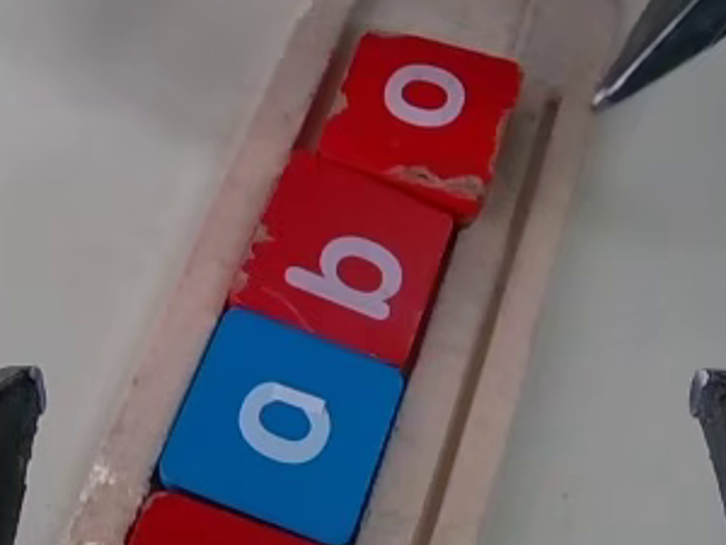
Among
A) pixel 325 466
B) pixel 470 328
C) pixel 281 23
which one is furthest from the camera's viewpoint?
pixel 281 23

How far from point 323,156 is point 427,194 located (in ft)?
0.063

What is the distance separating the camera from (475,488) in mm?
153

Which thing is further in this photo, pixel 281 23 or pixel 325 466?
pixel 281 23

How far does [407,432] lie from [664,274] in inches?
2.40

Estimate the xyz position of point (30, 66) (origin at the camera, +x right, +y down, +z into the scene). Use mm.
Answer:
(-62, -38, 174)

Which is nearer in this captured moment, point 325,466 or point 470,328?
point 325,466

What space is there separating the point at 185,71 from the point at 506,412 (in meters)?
0.087

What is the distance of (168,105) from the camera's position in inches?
6.97

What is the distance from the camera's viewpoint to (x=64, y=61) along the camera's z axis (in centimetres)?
17.6

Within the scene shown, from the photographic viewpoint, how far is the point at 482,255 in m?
0.172

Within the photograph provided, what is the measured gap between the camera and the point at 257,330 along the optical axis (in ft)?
0.493

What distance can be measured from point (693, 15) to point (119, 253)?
0.099 m

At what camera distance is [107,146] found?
171 mm

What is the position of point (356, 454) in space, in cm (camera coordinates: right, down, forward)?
(-0.1, 2.8, 14.5)

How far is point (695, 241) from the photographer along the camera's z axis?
186mm

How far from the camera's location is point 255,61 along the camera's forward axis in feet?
0.607

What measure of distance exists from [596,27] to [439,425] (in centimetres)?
9.3

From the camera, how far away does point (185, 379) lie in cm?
14.9

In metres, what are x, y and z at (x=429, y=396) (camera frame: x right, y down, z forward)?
(0.011, 0.020, 0.158)

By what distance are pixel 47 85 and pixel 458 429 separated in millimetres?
96

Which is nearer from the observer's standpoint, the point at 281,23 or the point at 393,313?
the point at 393,313

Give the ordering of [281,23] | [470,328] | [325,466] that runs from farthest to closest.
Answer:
[281,23], [470,328], [325,466]
